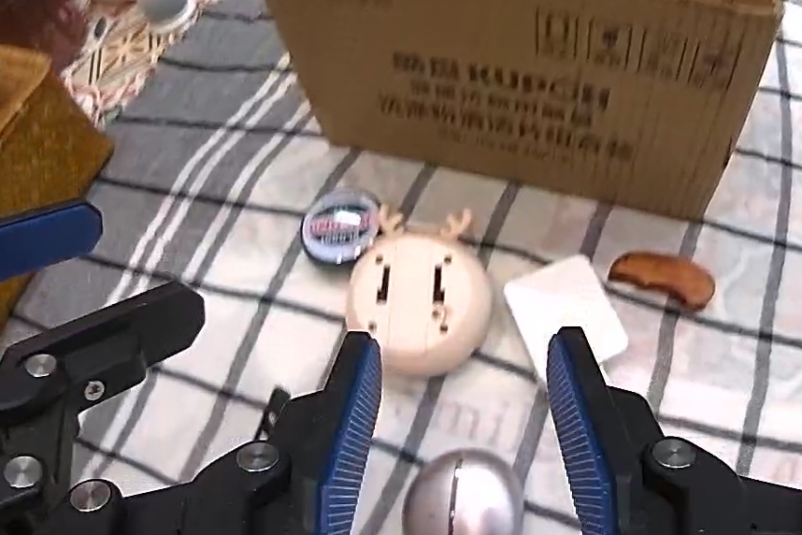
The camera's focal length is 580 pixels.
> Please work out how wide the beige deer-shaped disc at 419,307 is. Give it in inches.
3 in
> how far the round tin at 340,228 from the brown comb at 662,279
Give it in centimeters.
17 cm
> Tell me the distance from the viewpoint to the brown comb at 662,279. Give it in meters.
0.28 m
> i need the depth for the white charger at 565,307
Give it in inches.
10 in
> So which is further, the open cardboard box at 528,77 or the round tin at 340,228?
the round tin
